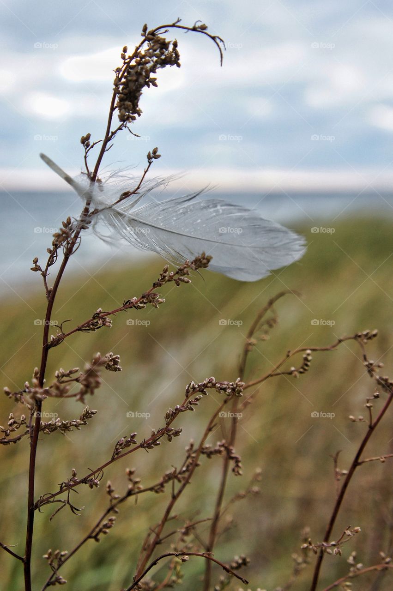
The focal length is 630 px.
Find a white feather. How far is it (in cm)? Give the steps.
Pixel: (195, 230)
Edges: (44, 160), (299, 256)
Span in the image = sqrt((299 - 44)**2 + (256 - 160)**2) = 272 px
True span ~ 10.0 cm
Distance = focal length * true span / span in the image = 630 * 10.0 / 272 = 23.2 cm
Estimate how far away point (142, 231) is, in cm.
22.8
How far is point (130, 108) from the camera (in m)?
0.195
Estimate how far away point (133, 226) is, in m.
0.229
